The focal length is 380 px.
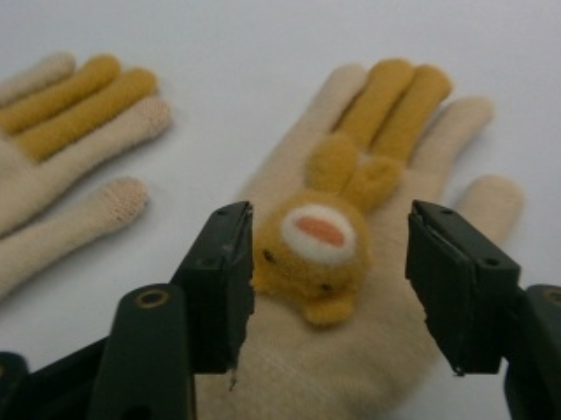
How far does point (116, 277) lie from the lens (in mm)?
146

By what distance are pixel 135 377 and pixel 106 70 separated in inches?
7.05

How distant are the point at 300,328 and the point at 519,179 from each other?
0.400 ft

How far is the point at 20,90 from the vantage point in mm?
179

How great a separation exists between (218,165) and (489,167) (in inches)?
4.84

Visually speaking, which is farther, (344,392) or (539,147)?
(539,147)

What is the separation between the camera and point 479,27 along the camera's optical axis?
21.8 cm

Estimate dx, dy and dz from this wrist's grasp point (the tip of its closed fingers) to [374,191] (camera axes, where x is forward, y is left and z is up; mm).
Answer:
(38, -23, 14)

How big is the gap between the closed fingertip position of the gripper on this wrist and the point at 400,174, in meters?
0.060

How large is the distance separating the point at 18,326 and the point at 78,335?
22mm

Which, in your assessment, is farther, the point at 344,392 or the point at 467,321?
the point at 344,392

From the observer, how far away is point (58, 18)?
22.5 cm

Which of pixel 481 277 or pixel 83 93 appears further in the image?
pixel 83 93

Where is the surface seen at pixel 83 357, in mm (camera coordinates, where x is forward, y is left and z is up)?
(64, 32, -24)

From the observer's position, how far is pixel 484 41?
0.212 meters

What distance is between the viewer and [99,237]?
154 mm

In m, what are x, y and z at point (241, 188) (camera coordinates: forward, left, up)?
(0.166, 0.017, 0.009)

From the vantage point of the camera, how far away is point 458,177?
0.166 meters

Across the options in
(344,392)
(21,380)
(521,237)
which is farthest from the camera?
(521,237)

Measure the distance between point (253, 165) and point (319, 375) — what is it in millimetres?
97

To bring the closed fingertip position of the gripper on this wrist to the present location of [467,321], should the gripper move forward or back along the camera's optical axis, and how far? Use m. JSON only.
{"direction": "back", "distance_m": 0.043}

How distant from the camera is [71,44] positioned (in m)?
0.213

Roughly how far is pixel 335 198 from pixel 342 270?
30 millimetres

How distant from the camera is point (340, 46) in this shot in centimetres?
21.0

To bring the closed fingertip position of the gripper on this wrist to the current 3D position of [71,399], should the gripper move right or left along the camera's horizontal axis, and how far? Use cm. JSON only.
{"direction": "left", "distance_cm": 4.7}

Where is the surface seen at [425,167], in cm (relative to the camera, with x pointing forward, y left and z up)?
(16.2, -6.3, 1.9)

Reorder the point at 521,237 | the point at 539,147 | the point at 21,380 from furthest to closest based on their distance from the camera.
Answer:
the point at 539,147, the point at 521,237, the point at 21,380
